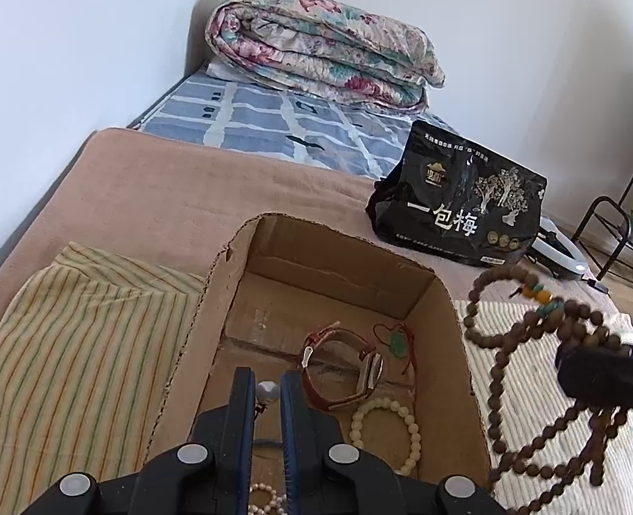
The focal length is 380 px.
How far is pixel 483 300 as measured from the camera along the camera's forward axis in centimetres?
42.7

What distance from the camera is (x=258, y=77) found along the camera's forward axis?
101.4cm

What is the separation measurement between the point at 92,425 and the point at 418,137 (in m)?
0.416

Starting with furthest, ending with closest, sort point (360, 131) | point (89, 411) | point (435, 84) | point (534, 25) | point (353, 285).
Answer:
point (534, 25)
point (435, 84)
point (360, 131)
point (353, 285)
point (89, 411)

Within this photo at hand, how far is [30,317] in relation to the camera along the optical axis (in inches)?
8.35

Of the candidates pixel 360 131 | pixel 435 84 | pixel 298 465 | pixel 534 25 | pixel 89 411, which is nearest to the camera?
pixel 298 465

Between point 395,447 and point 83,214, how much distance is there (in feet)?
1.139

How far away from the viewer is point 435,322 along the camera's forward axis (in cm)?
29.0

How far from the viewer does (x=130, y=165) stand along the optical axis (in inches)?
16.30

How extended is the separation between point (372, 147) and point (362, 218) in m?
0.393

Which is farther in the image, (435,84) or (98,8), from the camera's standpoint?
(435,84)

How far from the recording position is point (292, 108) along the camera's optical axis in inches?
35.11

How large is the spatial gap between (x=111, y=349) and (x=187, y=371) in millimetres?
84

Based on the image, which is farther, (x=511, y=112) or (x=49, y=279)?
(x=511, y=112)

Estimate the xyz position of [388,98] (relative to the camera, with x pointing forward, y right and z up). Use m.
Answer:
(1.117, 0.239, 0.504)

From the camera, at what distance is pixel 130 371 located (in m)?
0.213

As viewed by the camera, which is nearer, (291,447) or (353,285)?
(291,447)

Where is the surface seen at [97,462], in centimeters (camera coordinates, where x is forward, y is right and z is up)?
(16.0, -11.8, -11.3)

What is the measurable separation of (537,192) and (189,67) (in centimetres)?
99.4

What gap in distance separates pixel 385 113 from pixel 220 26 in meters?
0.575

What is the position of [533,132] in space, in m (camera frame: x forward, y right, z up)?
(1.705, 1.176, 0.673)

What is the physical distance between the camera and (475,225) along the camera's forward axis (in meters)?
0.463

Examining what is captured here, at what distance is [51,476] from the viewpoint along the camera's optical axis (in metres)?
0.141
